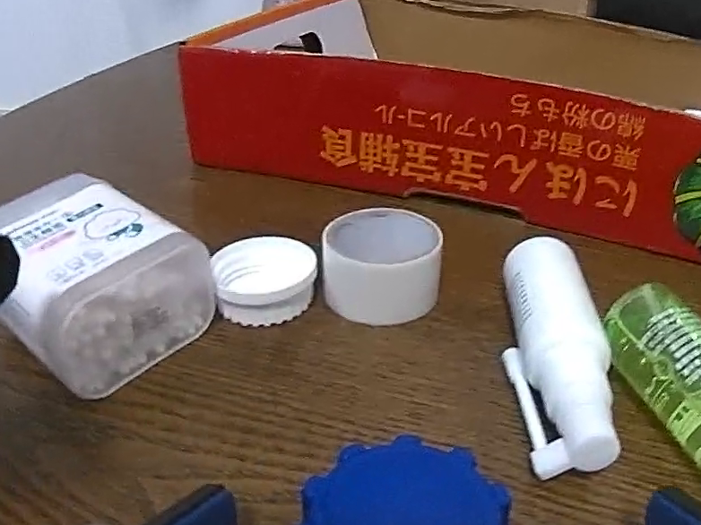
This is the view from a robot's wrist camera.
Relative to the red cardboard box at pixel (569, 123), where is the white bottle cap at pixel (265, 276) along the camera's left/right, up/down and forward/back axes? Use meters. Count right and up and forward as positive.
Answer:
[-0.119, -0.071, -0.042]
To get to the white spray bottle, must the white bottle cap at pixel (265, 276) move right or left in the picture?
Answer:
right
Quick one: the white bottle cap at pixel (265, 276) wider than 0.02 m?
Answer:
Yes.
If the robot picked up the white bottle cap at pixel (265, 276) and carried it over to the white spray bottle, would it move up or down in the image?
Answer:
down
